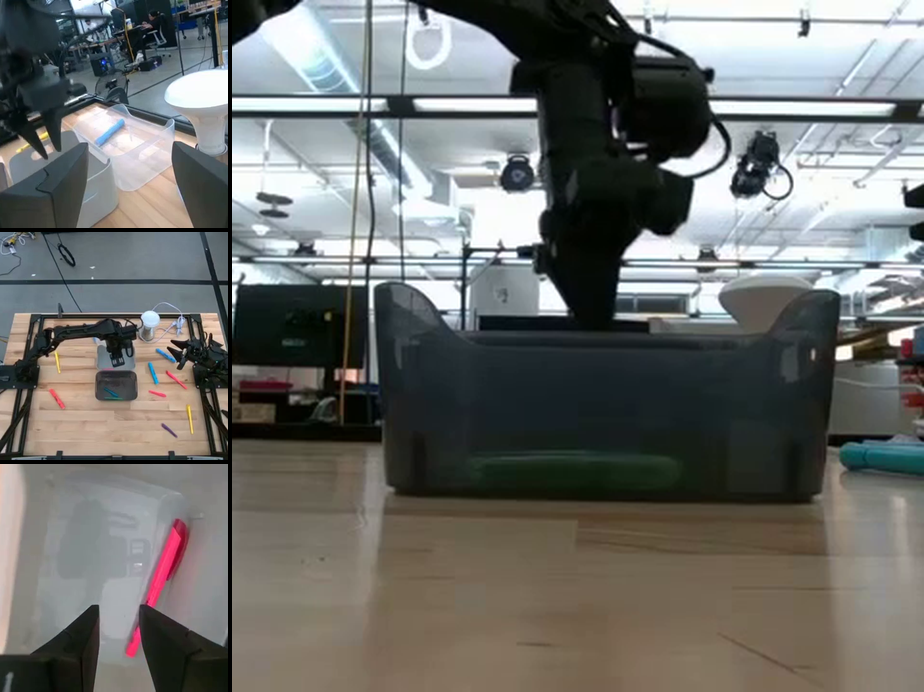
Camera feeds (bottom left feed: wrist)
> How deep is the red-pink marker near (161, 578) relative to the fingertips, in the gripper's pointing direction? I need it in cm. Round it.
about 8 cm
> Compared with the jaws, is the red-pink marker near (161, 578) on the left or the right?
right
